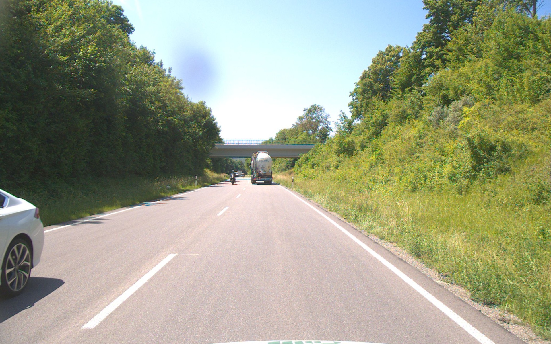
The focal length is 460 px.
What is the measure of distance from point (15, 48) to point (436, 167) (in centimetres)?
1944

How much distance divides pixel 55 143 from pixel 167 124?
25.7 m

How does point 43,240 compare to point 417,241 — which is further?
point 417,241

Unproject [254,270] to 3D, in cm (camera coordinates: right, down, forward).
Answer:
(-39, 150, 717)

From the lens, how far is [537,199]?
1324 centimetres

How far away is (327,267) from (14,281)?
450 centimetres

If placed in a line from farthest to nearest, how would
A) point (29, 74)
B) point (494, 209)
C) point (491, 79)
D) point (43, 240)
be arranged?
point (491, 79), point (29, 74), point (494, 209), point (43, 240)

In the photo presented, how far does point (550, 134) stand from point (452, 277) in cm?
1063

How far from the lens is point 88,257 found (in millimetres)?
8286

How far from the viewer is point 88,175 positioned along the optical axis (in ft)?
99.8

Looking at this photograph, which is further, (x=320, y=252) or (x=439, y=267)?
(x=320, y=252)

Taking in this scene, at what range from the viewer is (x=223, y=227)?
12.6m

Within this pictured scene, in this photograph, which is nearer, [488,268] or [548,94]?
[488,268]

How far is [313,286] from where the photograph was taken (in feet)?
20.2

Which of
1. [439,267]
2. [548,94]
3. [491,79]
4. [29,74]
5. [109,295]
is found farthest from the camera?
[491,79]

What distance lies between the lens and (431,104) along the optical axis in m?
37.9

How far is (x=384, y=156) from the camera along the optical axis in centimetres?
3929

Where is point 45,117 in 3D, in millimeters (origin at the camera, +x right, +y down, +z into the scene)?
(-10554, -2220, 20850)

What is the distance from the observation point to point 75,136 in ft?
80.3

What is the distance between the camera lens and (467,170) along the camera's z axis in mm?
18128

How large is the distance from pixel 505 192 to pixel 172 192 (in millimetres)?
23027

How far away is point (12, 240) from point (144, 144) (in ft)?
119

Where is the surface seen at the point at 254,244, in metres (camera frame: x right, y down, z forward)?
(-0.54, 1.51, 9.80)
